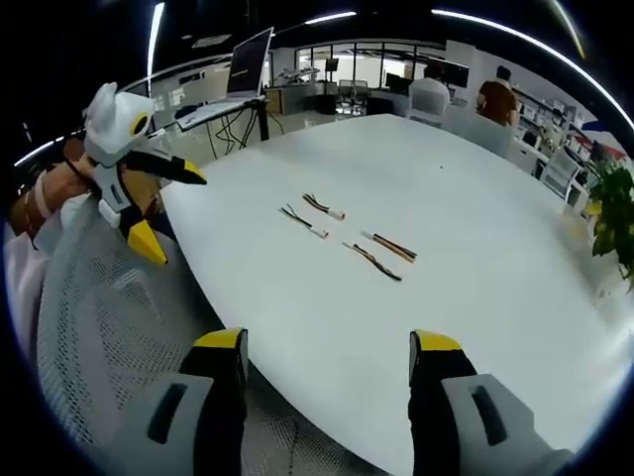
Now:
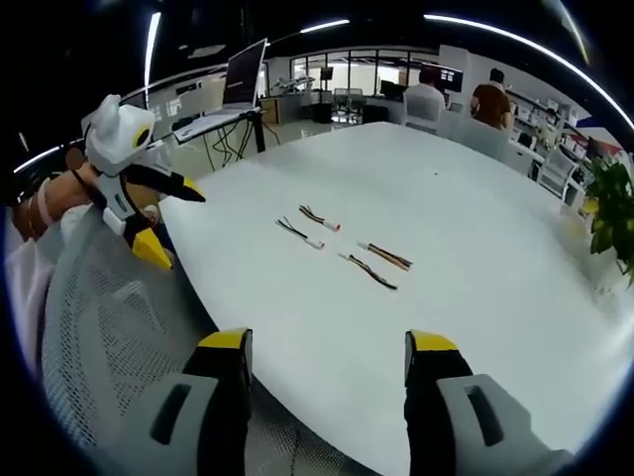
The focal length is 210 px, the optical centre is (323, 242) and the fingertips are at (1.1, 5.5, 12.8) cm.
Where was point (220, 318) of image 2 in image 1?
[221, 306]
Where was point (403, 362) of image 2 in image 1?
[408, 361]
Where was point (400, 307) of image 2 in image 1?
[404, 300]
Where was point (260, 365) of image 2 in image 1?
[261, 354]
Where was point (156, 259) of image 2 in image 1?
[150, 253]
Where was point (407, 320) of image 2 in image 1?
[410, 313]
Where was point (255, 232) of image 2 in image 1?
[256, 220]
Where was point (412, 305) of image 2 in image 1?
[416, 298]
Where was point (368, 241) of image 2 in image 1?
[373, 231]
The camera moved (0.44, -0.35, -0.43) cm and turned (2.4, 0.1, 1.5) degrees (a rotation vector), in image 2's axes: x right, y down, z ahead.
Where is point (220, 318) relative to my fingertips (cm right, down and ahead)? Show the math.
In image 1: (221, 306)
Lens distortion: too large to triangulate
Depth: about 21.3 cm
Right of the camera: about -12.1 cm
Down from the camera: about 9.0 cm
Offset = (right, down, depth) - fingertips = (-12.1, 9.0, 21.3) - (1.1, 5.5, 12.8) = (-13.2, 3.5, 8.5) cm
If I closed now, would that point be between the fingertips? no
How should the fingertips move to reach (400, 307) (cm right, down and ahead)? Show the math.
In image 1: (404, 300)
Lens distortion: small
Without the rotation = (404, 300) rotated by (-2.4, -0.1, -1.5) degrees = (406, 307)
Shift in x = 406 - 400 = 6 px, too small to triangulate
Depth: about 22.4 cm
Right of the camera: about 9.0 cm
Down from the camera: about 7.7 cm
Offset = (right, down, depth) - fingertips = (9.0, 7.7, 22.4) - (1.1, 5.5, 12.8) = (7.9, 2.2, 9.6) cm
If I closed now, would that point be between the fingertips? no
